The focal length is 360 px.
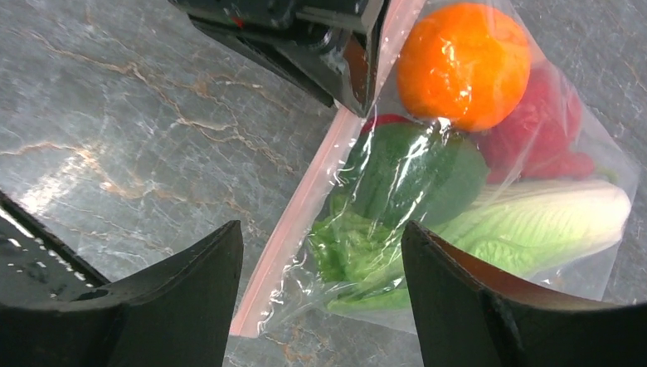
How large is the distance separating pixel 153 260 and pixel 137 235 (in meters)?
0.020

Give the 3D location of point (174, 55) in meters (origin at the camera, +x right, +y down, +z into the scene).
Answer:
(-0.106, -0.091, 0.255)

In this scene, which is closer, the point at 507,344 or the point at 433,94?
the point at 507,344

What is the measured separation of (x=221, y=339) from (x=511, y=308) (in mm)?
92

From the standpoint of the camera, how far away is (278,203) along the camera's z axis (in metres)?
0.275

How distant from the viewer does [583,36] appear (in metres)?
0.390

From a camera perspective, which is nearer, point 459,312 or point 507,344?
point 507,344

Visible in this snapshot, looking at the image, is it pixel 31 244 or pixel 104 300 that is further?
pixel 31 244

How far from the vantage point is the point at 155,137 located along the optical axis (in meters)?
0.249

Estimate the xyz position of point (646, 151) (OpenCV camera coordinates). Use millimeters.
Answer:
(382, -38, 418)

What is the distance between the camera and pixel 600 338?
1.79 inches

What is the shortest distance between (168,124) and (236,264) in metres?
0.156

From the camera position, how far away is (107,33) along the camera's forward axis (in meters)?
0.242

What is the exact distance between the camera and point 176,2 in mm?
111

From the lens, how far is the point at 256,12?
95mm

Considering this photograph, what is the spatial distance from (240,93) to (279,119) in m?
0.034

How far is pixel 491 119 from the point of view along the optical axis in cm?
20.4

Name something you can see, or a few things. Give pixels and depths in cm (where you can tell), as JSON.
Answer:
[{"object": "cabbage", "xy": [540, 223], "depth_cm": 26.5}, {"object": "dark green fruit", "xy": [415, 173]}]
